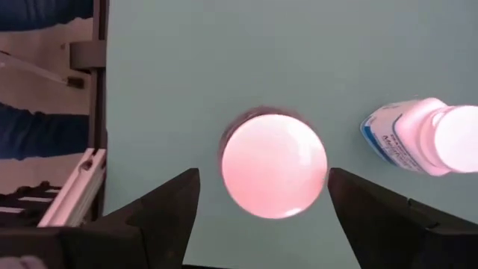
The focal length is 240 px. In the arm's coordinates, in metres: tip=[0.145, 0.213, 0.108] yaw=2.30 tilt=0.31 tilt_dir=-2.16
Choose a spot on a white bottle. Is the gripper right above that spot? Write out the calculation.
White bottle: at (420, 131)
Where the gripper would land: (263, 176)
Gap right in the image ≈ 0.098 m
Gap up in the image ≈ 0.018 m
Image right, in the arm's axes = (cos(yaw), sin(yaw)) = (cos(2.30), sin(2.30)) = (-0.666, 0.746)
Image up, in the arm's axes = (-sin(yaw), cos(yaw)) = (-0.746, -0.666)
Move = gap right × image right + gap up × image up = 0.098 × (-0.666, 0.746) + 0.018 × (-0.746, -0.666) = (-0.079, 0.061) m
New position = tip + move = (0.145, 0.213) + (-0.079, 0.061) = (0.066, 0.274) m
Distance to move = √((-0.079)² + 0.061²) = 0.100 m
Lined up (within 0.02 m)? 0.100 ≥ 0.02, so no
